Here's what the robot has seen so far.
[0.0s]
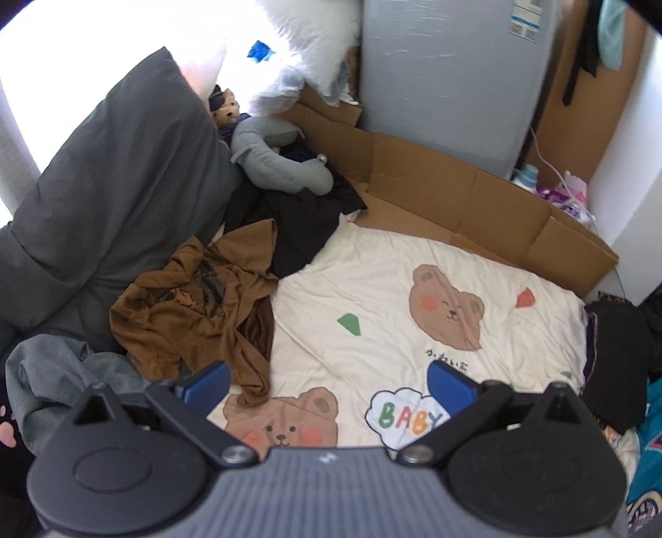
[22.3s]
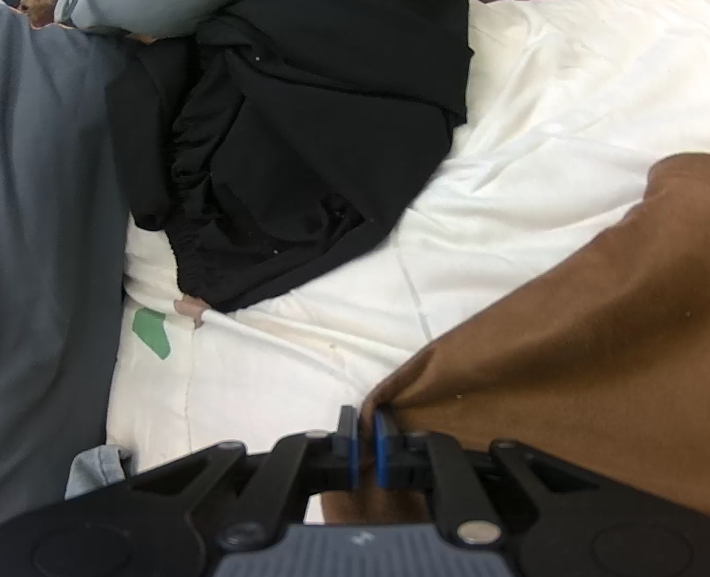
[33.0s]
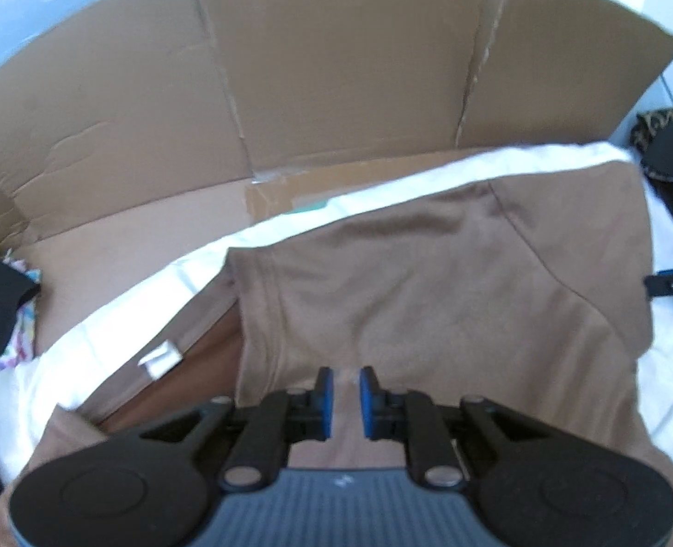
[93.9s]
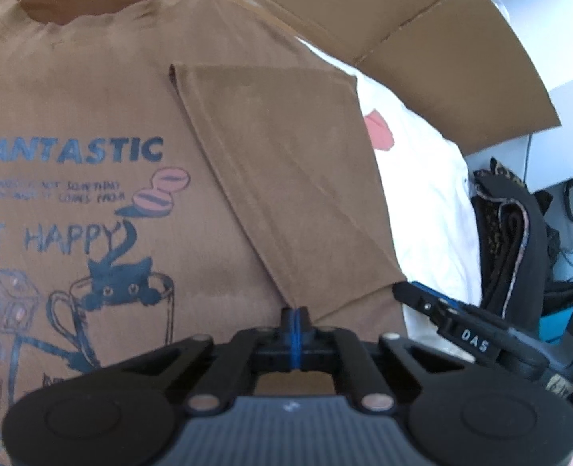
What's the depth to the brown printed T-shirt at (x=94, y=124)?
Depth: 13.4cm.
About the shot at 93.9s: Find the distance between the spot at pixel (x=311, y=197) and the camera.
I'd estimate 20.2cm.
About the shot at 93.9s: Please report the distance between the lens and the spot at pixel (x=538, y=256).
Depth: 26.5cm.
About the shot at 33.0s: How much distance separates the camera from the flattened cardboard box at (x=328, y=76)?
The flattened cardboard box at (x=328, y=76) sits about 23.9cm away.
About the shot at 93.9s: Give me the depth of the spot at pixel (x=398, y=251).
Depth: 25.4cm.
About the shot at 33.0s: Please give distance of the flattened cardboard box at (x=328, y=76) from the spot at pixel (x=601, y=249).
Roughly 26.4cm in a straight line.
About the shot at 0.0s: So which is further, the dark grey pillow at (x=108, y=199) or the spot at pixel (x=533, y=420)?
The dark grey pillow at (x=108, y=199) is the farther one.
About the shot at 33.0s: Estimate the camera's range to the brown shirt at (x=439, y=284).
Close to 23.3cm.
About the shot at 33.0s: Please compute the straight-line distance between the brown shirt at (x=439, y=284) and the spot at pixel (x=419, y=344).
4.6cm
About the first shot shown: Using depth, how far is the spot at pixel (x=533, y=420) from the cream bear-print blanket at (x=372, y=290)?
Just about 57.3cm.
